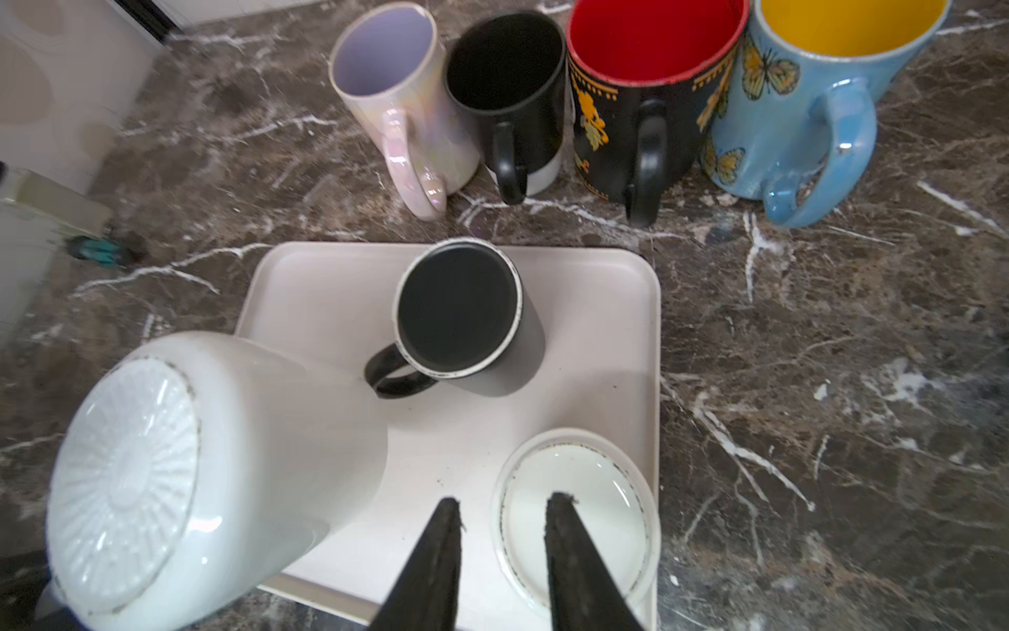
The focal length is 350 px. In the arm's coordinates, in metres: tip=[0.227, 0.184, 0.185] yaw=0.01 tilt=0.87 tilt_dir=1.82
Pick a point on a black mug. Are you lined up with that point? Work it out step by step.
Black mug: pixel (458, 311)
Going straight down, the gripper lands at: (549, 487)
Error right in the picture ≈ -0.044 m
Error up in the picture ≈ 0.085 m
Picture right, in the arm's axes = (cos(yaw), sin(yaw)) = (cos(0.01), sin(0.01)) = (1.000, 0.010)
Picture up, in the arm's axes = (-sin(yaw), cos(yaw)) = (-0.010, 1.000)
Move = error right × picture right + error up × picture up = -0.044 × (1.000, 0.010) + 0.085 × (-0.010, 1.000) = (-0.045, 0.085) m
Goal = tip + move = (0.227, 0.184) + (-0.045, 0.085) = (0.182, 0.269) m
Distance to move = √((-0.045)² + 0.085²) = 0.096 m
Lined up (within 0.02 m)? 0.096 ≥ 0.02, so no
